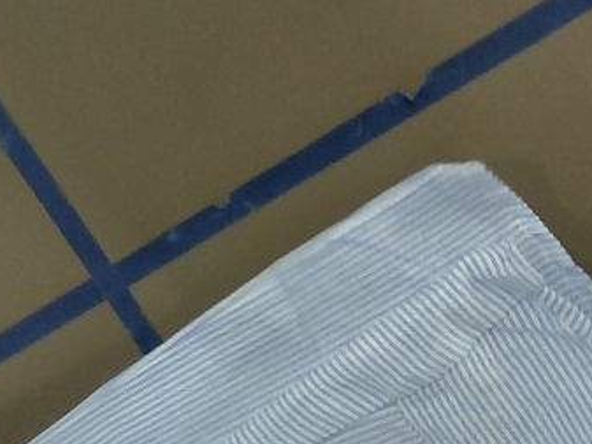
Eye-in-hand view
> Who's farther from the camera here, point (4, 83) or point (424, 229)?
Point (4, 83).
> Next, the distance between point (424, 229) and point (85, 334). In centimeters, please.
About 13.4 cm.
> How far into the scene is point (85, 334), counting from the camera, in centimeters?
About 30.4 cm.
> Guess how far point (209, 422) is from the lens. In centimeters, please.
About 27.3 cm.
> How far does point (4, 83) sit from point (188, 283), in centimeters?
About 9.4 cm.
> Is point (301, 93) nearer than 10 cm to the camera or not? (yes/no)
No.
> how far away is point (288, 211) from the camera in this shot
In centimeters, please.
About 27.2 cm.
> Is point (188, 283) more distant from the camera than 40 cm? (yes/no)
No.
